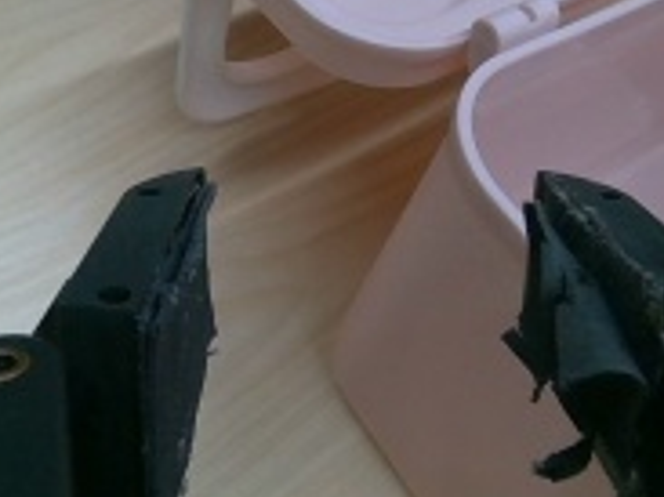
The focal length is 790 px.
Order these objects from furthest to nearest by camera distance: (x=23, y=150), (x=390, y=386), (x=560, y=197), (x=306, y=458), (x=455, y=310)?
1. (x=23, y=150)
2. (x=306, y=458)
3. (x=390, y=386)
4. (x=455, y=310)
5. (x=560, y=197)

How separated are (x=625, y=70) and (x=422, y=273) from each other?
0.091 m

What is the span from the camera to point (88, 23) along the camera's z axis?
304 mm

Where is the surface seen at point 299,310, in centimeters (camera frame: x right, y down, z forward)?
(-1.1, 2.0, 26.6)

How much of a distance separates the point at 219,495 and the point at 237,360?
41mm

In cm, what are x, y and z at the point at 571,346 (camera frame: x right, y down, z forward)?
(2.6, 1.0, 8.7)

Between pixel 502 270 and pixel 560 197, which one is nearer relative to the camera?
pixel 560 197

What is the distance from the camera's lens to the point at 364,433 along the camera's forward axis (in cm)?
25.1

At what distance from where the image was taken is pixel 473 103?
156 millimetres

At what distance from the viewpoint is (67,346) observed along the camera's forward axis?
0.073 m

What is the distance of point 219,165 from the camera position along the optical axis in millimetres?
287

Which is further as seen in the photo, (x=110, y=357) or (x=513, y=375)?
(x=513, y=375)

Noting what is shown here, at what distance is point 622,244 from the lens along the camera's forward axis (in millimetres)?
89

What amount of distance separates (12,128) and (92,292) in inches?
8.73

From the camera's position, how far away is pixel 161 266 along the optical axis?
8.2 cm

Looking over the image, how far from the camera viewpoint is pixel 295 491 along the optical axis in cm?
23.7

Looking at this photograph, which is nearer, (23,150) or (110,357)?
(110,357)

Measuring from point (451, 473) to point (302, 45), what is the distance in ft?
0.390

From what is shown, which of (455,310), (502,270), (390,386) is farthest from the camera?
(390,386)

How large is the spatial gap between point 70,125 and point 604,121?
0.184 m

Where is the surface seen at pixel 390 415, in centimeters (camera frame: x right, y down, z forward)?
(1.6, 4.8, 23.1)

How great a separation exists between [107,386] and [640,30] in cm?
17.2

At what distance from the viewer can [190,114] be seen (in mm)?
266
